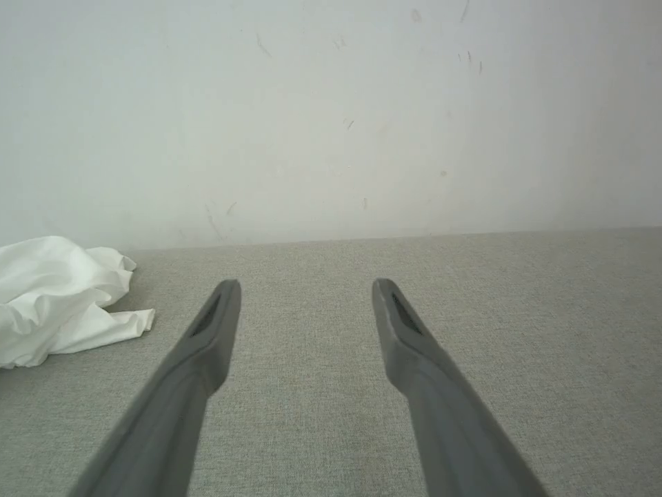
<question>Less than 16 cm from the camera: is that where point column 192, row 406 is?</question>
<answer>Yes</answer>
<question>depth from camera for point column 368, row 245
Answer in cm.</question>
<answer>Approximately 44.1 cm</answer>
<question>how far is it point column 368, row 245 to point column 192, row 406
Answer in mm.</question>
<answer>Approximately 380 mm</answer>
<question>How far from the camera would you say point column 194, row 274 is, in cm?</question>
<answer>Approximately 38.1 cm</answer>
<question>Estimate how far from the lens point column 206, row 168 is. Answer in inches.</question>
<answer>Approximately 20.6 in</answer>
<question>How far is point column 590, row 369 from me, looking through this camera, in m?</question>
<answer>Approximately 0.257 m</answer>
